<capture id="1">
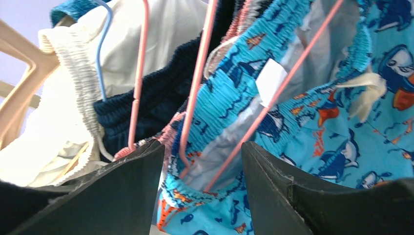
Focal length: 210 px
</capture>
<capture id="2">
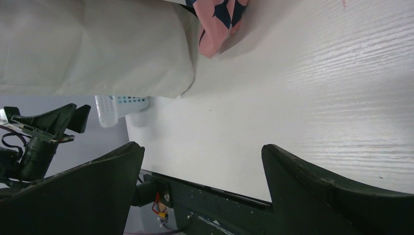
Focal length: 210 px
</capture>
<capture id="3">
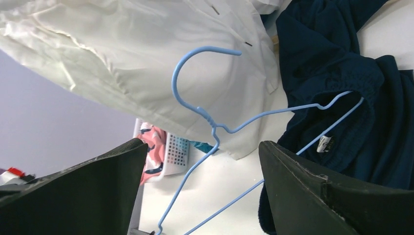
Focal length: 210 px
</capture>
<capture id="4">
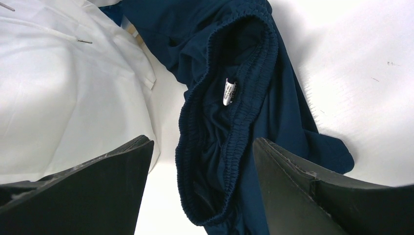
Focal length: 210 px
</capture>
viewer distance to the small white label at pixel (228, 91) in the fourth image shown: 0.27 m.
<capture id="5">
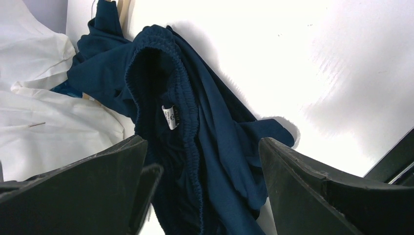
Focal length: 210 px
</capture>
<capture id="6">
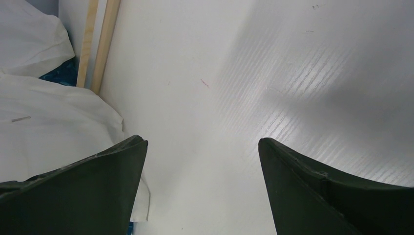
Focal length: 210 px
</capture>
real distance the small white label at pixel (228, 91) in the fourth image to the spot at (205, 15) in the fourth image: 0.12 m.
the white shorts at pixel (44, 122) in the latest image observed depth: 0.31 m.
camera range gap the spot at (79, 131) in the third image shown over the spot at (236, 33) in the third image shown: 0.44 m.
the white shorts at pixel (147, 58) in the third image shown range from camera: 0.29 m.
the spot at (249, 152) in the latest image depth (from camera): 0.23 m.
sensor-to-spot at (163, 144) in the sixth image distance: 0.33 m.
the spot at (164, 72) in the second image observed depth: 0.37 m.
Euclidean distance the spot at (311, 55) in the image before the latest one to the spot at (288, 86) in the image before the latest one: 0.04 m.
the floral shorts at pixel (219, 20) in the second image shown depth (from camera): 0.24 m.
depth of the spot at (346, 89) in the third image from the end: 0.23 m.
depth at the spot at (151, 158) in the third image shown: 0.63 m.
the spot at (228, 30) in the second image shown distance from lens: 0.26 m.
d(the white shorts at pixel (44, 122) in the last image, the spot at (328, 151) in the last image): 0.37 m.
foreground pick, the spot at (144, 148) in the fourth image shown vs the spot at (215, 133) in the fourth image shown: The spot at (144, 148) in the fourth image shown.
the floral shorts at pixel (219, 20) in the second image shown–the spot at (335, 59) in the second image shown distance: 0.13 m.
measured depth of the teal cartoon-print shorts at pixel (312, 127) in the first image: 0.24 m.
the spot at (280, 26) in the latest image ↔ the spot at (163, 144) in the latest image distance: 0.23 m.
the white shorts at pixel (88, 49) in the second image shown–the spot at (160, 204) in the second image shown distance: 0.51 m.
